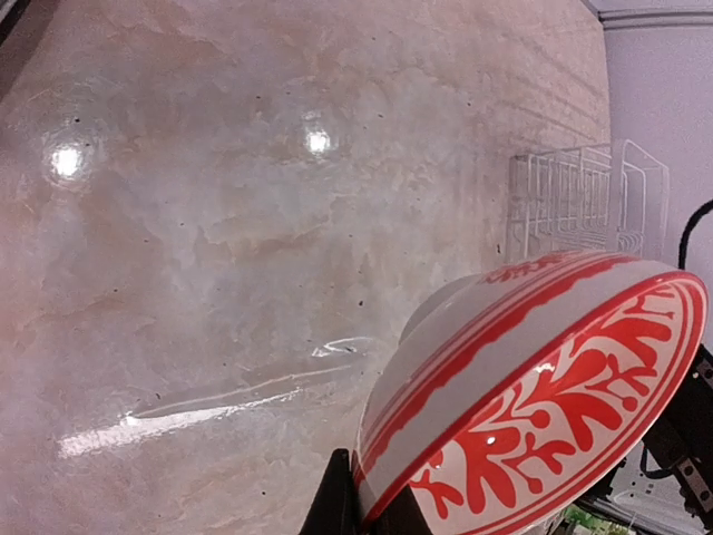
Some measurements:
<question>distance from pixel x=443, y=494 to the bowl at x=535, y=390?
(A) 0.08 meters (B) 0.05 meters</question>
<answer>(B)</answer>
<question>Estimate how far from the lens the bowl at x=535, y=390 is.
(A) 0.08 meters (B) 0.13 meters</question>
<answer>(B)</answer>
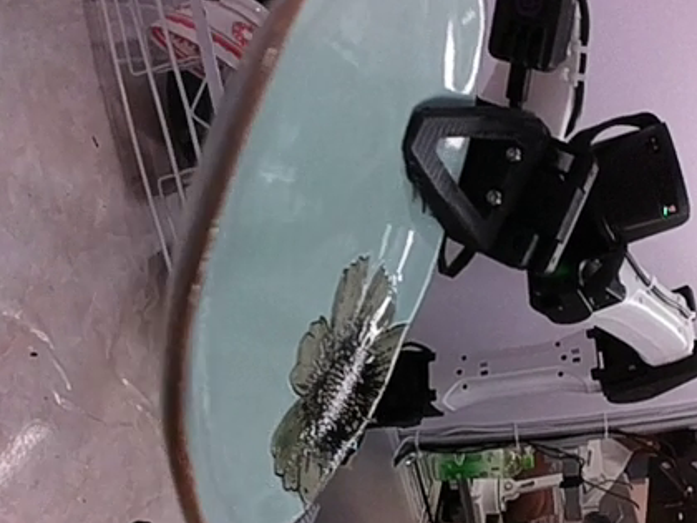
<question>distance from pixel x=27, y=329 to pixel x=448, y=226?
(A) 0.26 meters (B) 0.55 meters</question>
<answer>(A)</answer>
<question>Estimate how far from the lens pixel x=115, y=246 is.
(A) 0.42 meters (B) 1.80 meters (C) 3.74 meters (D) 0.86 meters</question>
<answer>(A)</answer>
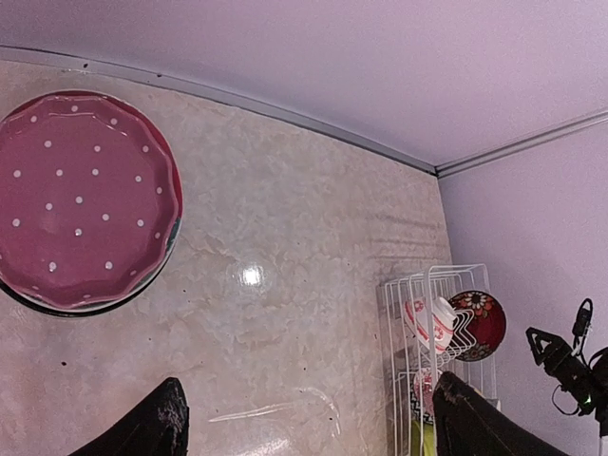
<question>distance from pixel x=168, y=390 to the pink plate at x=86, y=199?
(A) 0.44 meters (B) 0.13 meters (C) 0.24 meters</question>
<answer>(C)</answer>
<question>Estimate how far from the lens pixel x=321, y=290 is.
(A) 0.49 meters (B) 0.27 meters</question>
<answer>(A)</answer>
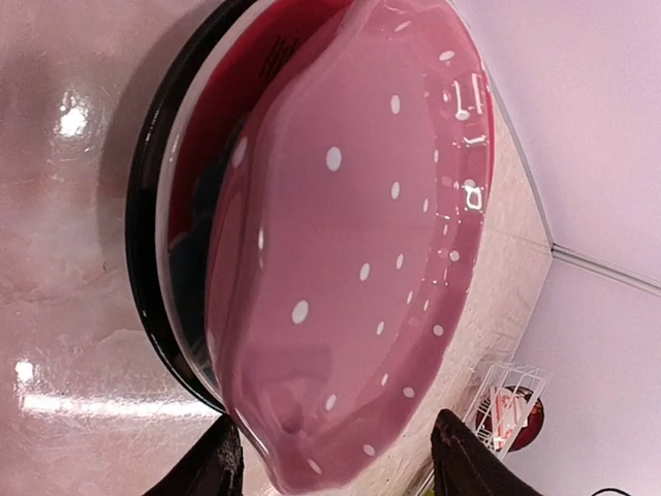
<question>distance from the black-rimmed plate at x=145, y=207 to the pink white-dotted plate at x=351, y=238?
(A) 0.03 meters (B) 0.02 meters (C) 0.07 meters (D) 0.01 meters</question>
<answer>(C)</answer>
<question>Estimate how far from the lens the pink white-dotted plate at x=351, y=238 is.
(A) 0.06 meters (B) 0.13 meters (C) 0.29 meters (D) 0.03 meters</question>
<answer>(B)</answer>
